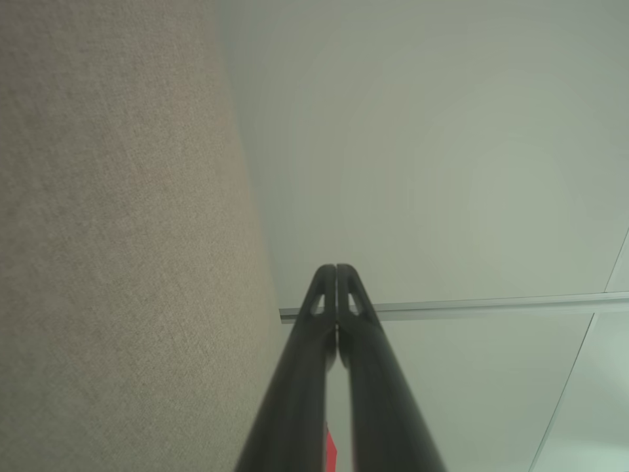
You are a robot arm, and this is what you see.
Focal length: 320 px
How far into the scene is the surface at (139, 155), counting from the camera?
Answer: 225 mm
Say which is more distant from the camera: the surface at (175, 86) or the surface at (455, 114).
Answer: the surface at (455, 114)
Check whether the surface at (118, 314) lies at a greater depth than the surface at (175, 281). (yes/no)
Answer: no
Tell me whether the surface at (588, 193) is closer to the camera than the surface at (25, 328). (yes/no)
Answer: no
